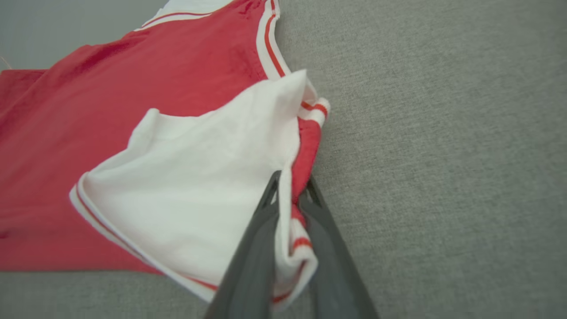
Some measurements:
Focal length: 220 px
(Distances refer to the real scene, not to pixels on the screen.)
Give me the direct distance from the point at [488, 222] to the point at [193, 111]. 176 millimeters
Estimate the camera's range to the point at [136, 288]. 113 millimeters
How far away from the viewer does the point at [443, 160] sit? 105 millimeters
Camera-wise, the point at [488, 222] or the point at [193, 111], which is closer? the point at [488, 222]
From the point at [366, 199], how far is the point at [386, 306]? 44 millimeters
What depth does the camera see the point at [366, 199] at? 106 millimeters
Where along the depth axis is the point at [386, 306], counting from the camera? 86 millimeters
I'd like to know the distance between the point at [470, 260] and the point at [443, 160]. 45 millimeters
